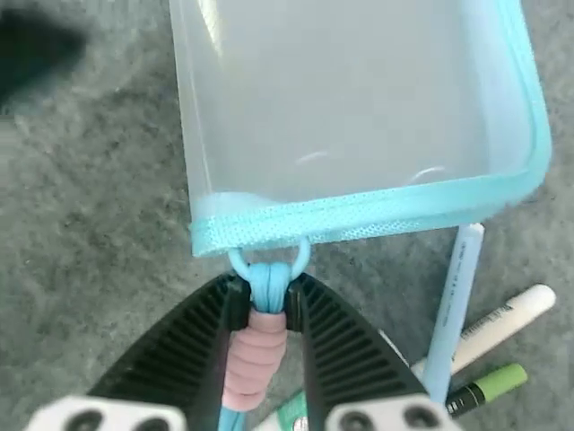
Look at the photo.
Q1. Let me know the depth of the green marker at <489, 386>. A rough figure will do. Tell me briefly.
A1. About 7 in from the camera.

Q2. Which sits in front relative to the camera, the white marker at <502, 324> or the pink sleeve at <254, 355>? Answer in a sentence.
A2. The pink sleeve is in front.

Q3. Please report how much more distance separates the camera from the spot at pixel <159, 13> than from the spot at pixel <325, 221>. A rough figure will do. Tell me briefly.
A3. by 2 in

Q4. What's the depth to the pale blue pen at <453, 305>? A rough figure will do. Tell me briefly.
A4. 7 in.

Q5. From the camera, how far is the spot at pixel <62, 224>? A rough figure will do. Answer in a sentence.
A5. The spot at pixel <62, 224> sits about 7 in away.

Q6. Could you tell me how far apart the green marker at <489, 386> and the pale blue pen at <453, 305> really are? A rough figure will do. Answer in a sentence.
A6. That's roughly 2 in.

Q7. Checking: how far is the spot at pixel <70, 254> from my camera right now? A rough figure will do. Answer in a sentence.
A7. It's 7 in away.

Q8. Work out how far the spot at pixel <166, 222> is from the camera's viewpoint. A rough figure will do. Tell me briefly.
A8. 7 in from the camera.

